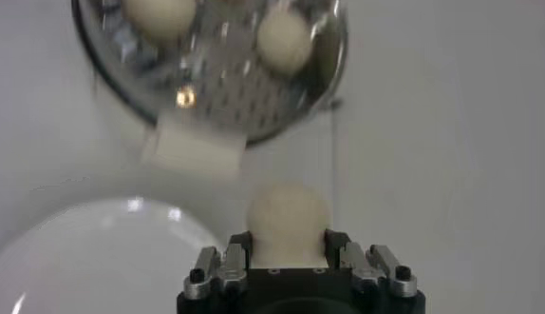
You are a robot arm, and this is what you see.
Under 30 centimeters from the camera, point column 374, row 206? (yes/no)

No.

Which is at a greater distance from the camera, point column 285, row 15 or point column 393, row 130?

Point column 393, row 130.

What distance is point column 229, row 24 from the camera at? No need to be exact.

40 centimeters.

Check: point column 73, row 142 nearer than 90 centimeters to camera? (yes/no)

Yes.

